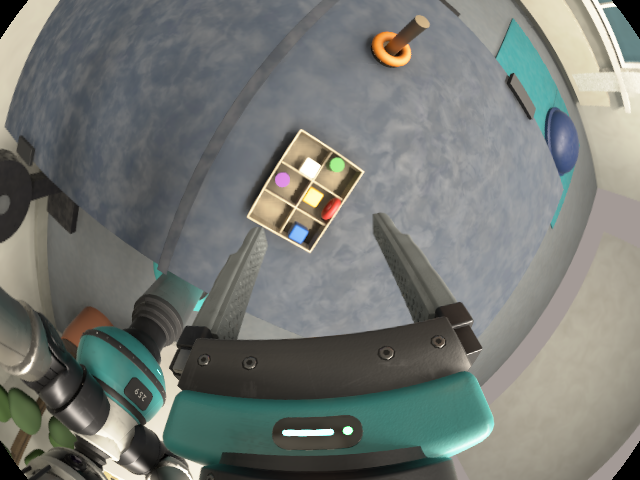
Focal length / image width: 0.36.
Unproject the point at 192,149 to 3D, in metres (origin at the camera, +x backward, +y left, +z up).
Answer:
(-0.322, 0.215, 0.153)

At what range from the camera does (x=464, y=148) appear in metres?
0.385

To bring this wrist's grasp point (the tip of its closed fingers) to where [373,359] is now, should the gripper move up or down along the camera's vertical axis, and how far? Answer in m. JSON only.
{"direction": "down", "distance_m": 0.038}

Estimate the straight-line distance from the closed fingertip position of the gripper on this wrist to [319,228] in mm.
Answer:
225

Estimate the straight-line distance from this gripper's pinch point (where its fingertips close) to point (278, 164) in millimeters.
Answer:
198

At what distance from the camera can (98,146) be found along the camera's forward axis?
274 mm

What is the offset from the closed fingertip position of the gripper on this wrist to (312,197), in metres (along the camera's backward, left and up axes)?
(-0.184, 0.011, 0.059)

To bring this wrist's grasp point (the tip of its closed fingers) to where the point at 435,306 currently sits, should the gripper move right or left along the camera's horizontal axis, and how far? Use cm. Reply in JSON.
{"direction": "right", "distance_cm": 4.5}

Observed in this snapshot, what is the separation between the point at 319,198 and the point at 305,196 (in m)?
0.022

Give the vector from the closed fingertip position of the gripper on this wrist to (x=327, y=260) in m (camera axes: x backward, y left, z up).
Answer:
(-0.254, -0.015, -0.046)

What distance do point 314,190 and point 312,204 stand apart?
0.074ft

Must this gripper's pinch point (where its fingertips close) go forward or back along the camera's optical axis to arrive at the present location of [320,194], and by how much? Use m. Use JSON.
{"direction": "forward", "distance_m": 0.184}

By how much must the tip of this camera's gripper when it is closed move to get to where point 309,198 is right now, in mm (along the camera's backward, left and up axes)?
(-184, 15, 57)

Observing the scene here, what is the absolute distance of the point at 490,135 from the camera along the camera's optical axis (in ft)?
1.253

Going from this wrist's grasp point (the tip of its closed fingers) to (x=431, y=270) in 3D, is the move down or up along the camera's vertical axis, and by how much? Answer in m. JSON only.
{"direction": "down", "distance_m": 0.021}

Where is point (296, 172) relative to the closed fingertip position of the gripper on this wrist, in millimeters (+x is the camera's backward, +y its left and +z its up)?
(-192, 37, 103)

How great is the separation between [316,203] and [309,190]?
24 millimetres

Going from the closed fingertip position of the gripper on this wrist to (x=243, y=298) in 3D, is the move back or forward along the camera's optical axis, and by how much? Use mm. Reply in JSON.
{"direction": "back", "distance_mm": 59}

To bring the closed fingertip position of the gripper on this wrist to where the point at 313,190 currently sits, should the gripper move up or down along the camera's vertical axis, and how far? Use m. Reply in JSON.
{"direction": "up", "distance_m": 0.070}

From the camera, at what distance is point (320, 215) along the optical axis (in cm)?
39.0
